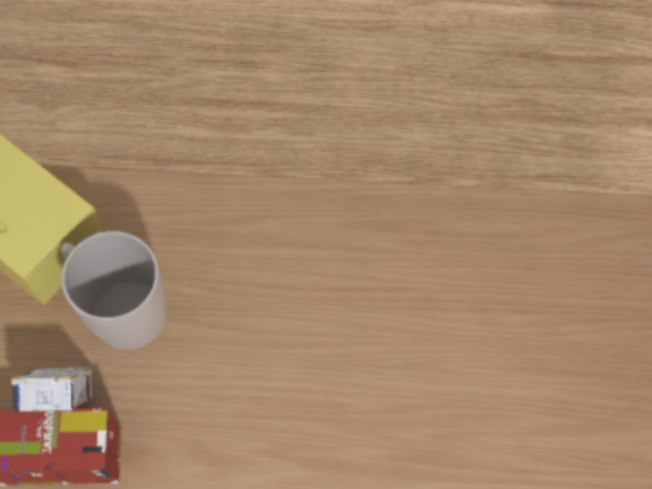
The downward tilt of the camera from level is 65°.
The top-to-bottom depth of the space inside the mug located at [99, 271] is 10.4 cm.
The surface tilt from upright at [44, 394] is 67°.
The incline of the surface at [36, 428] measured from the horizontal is 0°.
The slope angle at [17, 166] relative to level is 0°.
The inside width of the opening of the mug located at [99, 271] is 8.6 cm.
